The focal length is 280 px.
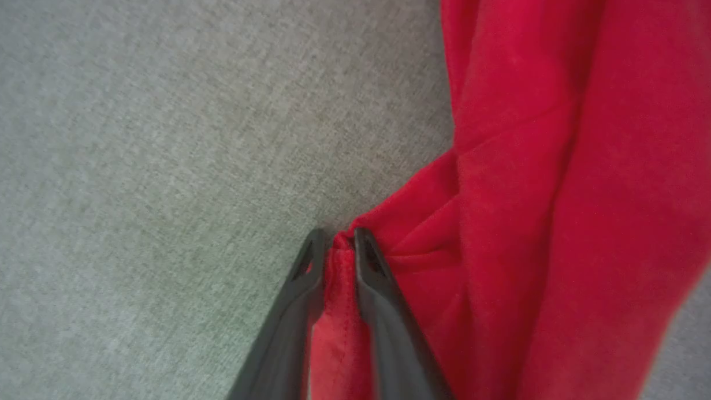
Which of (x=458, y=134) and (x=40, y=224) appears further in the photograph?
(x=40, y=224)

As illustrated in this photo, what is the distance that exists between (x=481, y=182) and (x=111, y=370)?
0.518ft

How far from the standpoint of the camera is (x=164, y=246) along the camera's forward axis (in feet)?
0.341

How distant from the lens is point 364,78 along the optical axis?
0.093 m

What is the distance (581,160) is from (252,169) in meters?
0.104

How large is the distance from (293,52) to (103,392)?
155 mm

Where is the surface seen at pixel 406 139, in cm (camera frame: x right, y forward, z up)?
(1.7, 9.3, 2.0)

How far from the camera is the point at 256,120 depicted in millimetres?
98

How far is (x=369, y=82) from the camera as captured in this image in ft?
0.305

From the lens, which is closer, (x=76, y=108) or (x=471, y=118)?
(x=471, y=118)

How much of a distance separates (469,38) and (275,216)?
0.284ft

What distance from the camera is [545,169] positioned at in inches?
3.33

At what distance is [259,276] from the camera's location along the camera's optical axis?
10.1cm

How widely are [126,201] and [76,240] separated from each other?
0.097 ft

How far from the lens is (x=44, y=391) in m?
0.115

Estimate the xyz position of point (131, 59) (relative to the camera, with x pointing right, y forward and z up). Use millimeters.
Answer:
(-84, 101, 53)

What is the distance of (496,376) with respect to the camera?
0.289 ft

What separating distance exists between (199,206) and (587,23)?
139 millimetres

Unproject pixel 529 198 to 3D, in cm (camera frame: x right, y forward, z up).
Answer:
(5.2, 8.5, 0.0)

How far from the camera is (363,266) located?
7.9 cm
